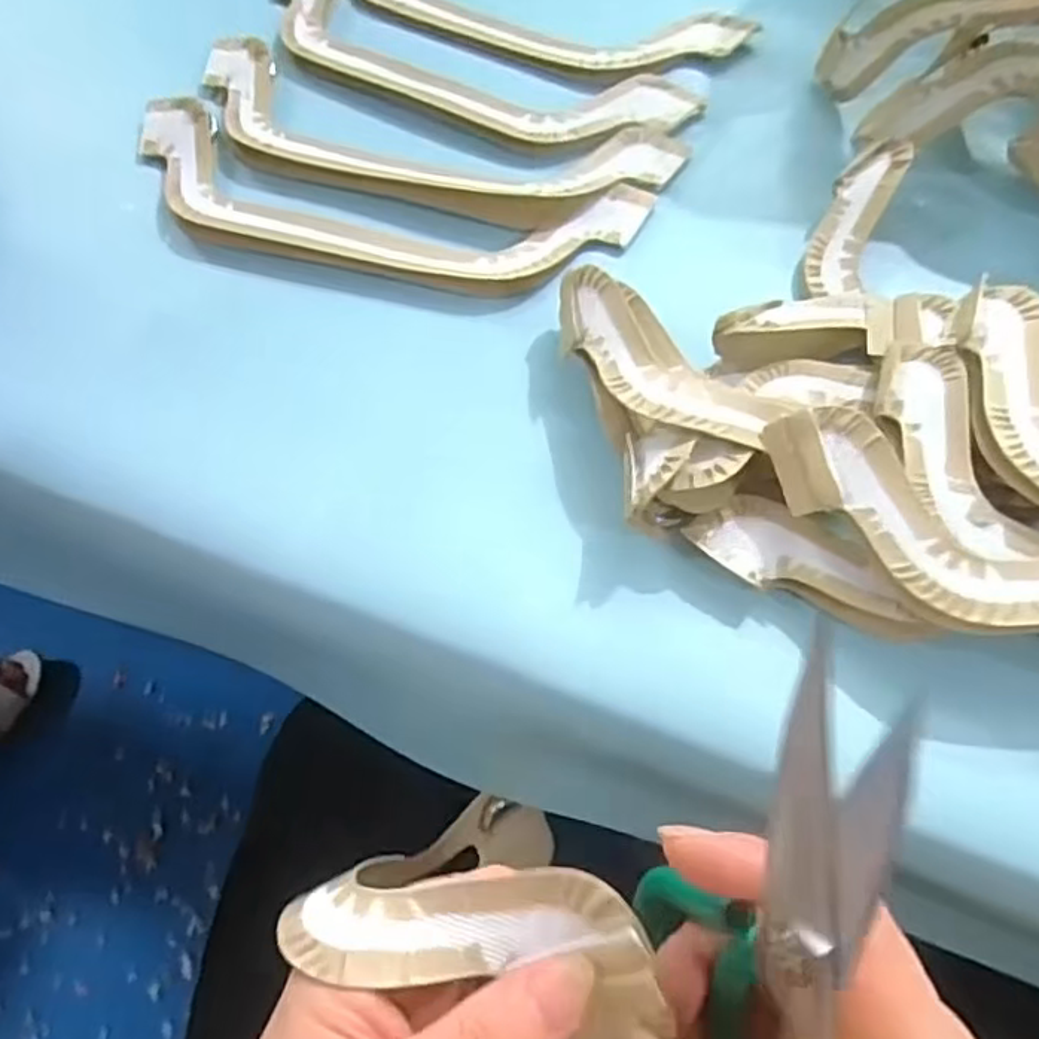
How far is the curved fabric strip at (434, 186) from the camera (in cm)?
44.2
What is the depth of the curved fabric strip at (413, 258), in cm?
42.5
